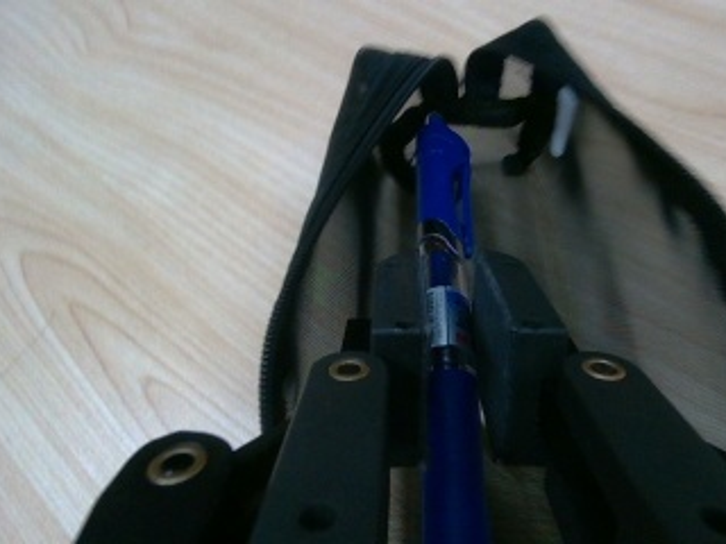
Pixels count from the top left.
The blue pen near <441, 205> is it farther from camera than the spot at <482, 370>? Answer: yep
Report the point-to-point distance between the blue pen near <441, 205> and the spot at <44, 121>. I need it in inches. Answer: 8.7 inches
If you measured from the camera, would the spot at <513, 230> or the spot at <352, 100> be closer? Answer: the spot at <352, 100>
